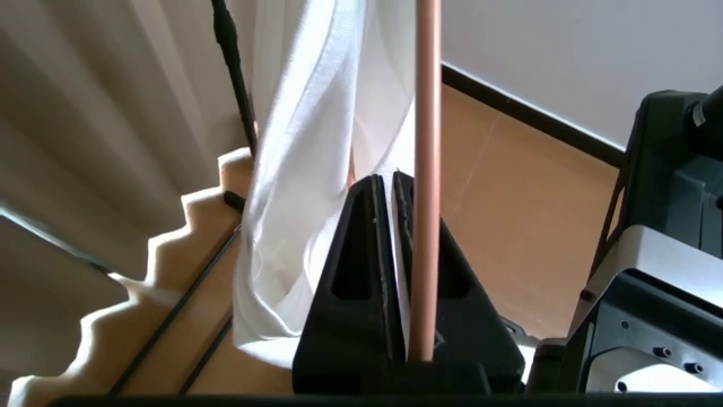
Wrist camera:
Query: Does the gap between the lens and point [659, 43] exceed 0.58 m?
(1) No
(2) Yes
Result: 2
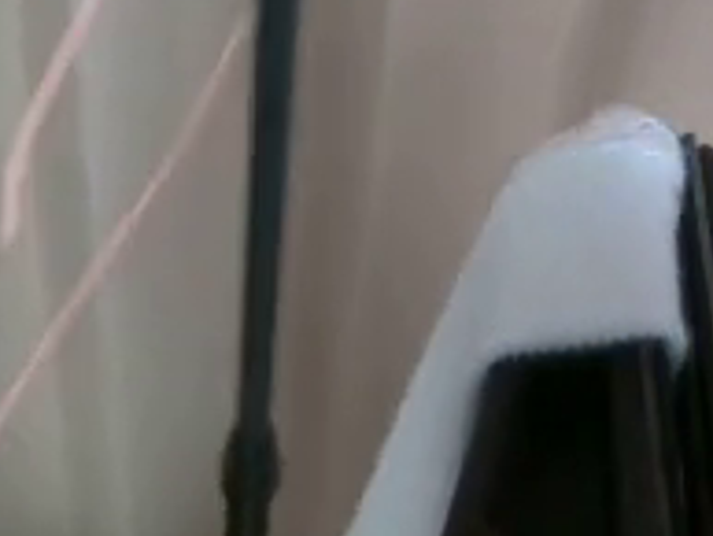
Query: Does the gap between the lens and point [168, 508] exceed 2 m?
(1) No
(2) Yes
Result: 1
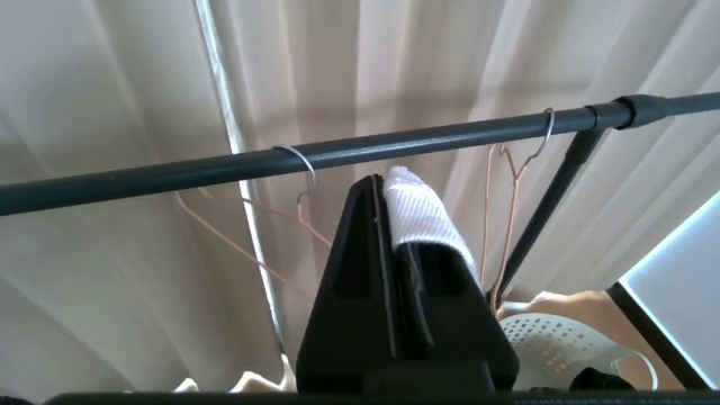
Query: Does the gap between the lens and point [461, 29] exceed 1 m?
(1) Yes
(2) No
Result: 2
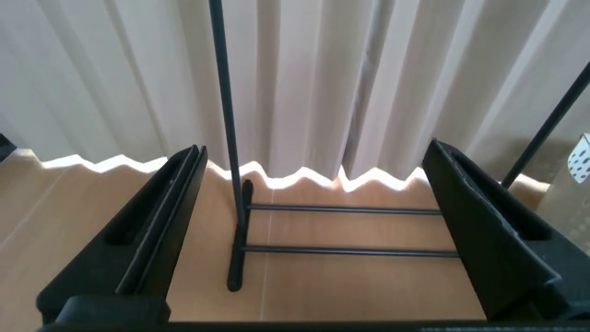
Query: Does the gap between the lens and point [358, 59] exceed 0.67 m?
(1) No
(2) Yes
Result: 2
